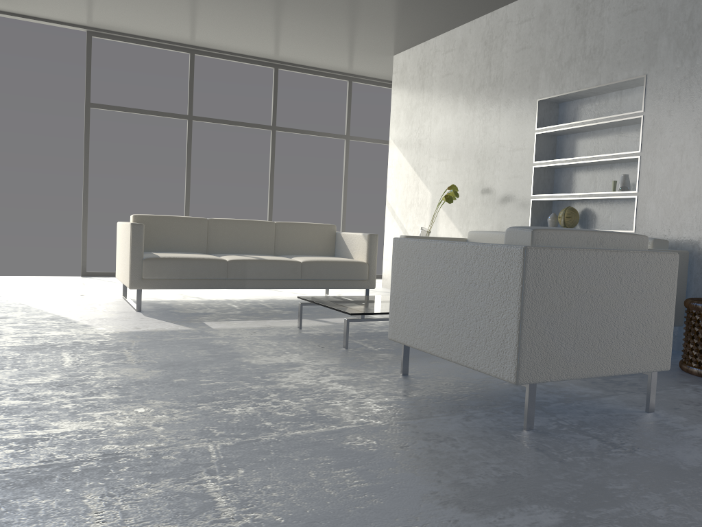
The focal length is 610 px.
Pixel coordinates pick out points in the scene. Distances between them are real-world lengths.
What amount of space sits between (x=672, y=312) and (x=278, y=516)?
1660mm

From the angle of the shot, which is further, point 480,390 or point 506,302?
point 480,390

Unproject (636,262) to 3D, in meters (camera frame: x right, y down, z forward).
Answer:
(0.99, 0.00, 2.12)

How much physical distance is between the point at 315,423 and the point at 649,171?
2.89m

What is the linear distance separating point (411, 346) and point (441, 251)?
1.40ft

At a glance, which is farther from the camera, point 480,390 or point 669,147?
point 669,147

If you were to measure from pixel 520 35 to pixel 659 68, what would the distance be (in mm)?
1363

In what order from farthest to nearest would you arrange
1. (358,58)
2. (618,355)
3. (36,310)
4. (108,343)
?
(358,58) > (36,310) > (108,343) > (618,355)

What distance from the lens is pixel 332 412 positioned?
2049 millimetres

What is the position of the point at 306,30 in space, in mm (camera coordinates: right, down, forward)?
(-424, -2234, 5835)

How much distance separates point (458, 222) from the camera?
17.9ft

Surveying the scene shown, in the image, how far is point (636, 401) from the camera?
2393mm

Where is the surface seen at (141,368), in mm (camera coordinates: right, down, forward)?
(-874, 436, 2537)

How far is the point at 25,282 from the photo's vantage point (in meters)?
5.49

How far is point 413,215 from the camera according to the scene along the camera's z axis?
20.1 ft

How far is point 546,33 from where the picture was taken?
4556mm

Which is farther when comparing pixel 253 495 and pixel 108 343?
pixel 108 343

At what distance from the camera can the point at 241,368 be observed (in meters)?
2.61

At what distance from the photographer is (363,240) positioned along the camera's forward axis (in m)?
4.90

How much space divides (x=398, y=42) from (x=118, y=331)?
4.15 m

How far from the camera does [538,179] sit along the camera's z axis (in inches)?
184

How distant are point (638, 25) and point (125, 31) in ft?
15.7

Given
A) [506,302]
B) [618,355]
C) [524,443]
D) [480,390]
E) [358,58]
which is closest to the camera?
[524,443]
